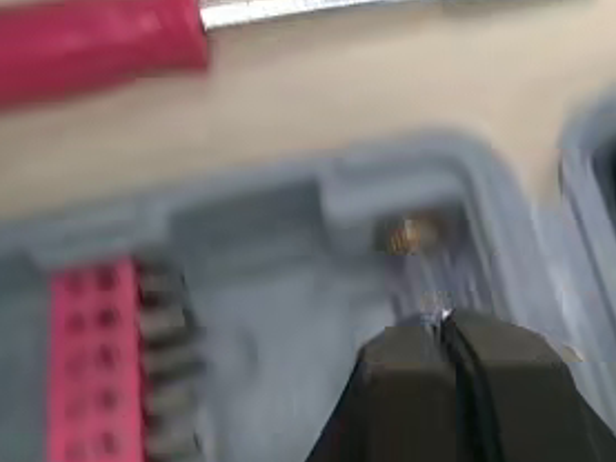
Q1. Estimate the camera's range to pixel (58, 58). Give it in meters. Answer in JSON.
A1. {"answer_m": 0.210}

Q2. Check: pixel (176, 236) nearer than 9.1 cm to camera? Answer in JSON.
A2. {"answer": false}

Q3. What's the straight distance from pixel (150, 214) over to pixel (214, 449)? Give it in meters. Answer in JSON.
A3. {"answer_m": 0.043}

